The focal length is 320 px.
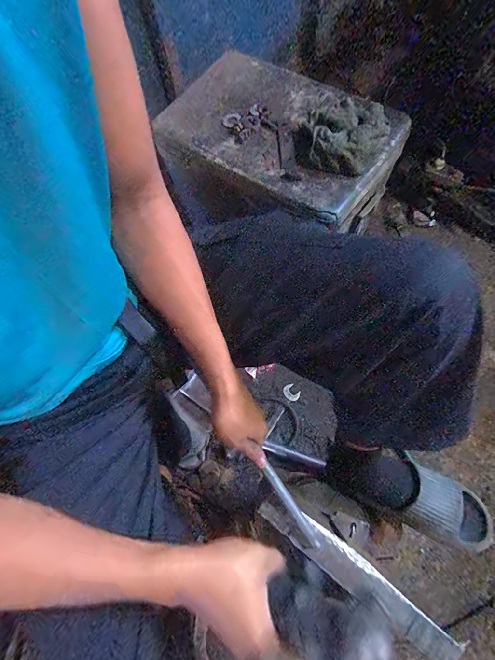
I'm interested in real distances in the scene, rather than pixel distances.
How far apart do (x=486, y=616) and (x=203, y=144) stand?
118.1 centimetres

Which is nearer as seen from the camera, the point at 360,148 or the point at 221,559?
the point at 221,559

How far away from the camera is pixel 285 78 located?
2.496 ft

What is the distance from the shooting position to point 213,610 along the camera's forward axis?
0.954 ft

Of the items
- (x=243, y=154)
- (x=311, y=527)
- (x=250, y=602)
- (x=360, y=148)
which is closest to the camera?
(x=250, y=602)

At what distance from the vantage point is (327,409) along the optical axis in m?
0.817

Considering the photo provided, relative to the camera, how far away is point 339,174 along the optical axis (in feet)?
2.066

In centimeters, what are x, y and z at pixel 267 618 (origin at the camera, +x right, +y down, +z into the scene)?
(1.7, 25.5, 28.1)

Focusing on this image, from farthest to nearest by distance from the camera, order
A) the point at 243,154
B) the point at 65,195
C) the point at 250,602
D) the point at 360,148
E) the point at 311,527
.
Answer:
the point at 243,154 > the point at 360,148 > the point at 311,527 > the point at 250,602 > the point at 65,195

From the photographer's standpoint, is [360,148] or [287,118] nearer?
[360,148]

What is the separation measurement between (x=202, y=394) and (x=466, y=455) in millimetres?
663

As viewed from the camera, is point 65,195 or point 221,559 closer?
point 65,195

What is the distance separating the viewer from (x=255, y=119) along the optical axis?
71.1 centimetres

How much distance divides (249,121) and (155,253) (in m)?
0.535

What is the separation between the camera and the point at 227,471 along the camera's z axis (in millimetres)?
794

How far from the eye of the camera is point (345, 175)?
2.066 feet

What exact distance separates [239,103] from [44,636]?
1.267m

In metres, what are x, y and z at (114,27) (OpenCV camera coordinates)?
(-0.088, -0.198, 0.216)

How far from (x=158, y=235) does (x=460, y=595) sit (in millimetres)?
949

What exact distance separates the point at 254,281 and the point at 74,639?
0.929 metres

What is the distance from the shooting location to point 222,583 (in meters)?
0.297

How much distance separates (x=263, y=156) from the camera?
0.680 metres

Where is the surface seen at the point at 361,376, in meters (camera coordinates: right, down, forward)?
(0.273, 0.112, 0.776)
